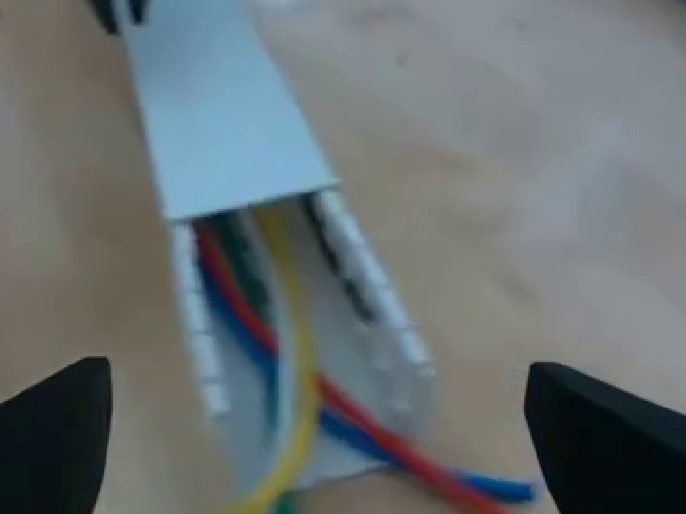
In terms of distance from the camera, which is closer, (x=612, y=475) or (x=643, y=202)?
(x=612, y=475)

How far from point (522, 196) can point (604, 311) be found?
0.205 ft

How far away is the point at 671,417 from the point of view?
0.089 metres

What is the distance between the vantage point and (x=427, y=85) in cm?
32.9

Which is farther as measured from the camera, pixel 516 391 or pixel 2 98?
pixel 2 98

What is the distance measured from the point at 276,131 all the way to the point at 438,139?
0.347 ft

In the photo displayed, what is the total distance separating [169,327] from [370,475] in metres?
0.089

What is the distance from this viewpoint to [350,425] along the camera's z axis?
0.608 feet

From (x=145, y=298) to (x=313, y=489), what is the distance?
0.098 meters

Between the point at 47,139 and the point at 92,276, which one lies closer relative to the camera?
the point at 92,276

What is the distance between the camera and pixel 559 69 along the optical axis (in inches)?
13.15

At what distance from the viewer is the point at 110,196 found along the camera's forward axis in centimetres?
27.3

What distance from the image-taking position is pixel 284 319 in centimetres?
20.8

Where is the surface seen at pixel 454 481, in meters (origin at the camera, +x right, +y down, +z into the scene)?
(0.029, 0.060, 0.173)

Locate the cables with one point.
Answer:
(280, 368)

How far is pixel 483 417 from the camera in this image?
0.192 metres

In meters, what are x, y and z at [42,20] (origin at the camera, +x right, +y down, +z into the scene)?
(-0.205, -0.162, 0.416)

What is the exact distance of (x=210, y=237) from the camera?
235mm
